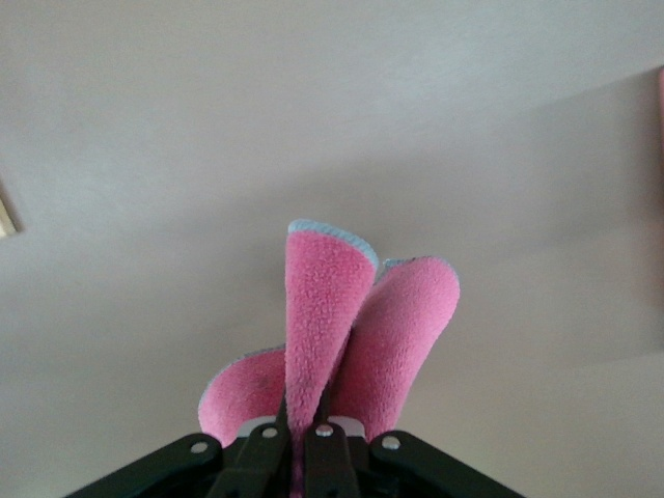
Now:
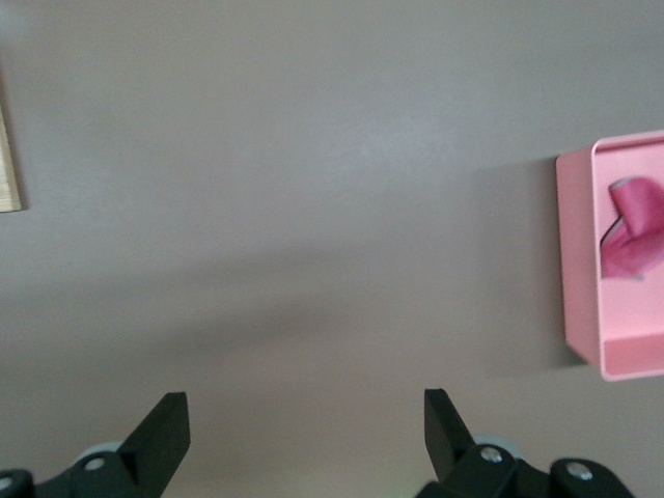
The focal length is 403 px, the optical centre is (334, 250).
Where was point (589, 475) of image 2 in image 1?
on the gripper
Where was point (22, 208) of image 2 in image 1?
[16, 232]
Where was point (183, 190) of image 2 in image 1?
[172, 189]
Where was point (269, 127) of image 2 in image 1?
[255, 95]
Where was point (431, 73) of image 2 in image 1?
out of view
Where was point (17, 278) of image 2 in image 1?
[32, 304]
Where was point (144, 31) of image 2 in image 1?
out of view
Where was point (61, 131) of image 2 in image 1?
[30, 141]
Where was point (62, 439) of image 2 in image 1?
[116, 450]
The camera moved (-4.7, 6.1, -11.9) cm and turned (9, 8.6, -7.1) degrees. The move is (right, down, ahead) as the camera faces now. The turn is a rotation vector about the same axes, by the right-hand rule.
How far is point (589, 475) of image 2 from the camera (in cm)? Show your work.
Same point in image 1: it moves with the camera, so can't triangulate
Depth ~ 9.2 cm
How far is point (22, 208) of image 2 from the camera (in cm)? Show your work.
Same point in image 1: (16, 232)
Lens distortion: small
Corrected for the turn = (16, 232) rotated by (-9, -8.6, 7.1) degrees = (-94, 248)
Disparity in x = -94 - 22 = -116 px
Pixels from centre = -94 - 334 = -428 px
Depth = (focal length * move right - pixels from centre * move ahead) / disparity = (403 * (-4.7) - (-428) * (-11.9)) / (-116) = (-1894.1 - 5093.2) / (-116) = -6987.3 / (-116) = 60.2 cm
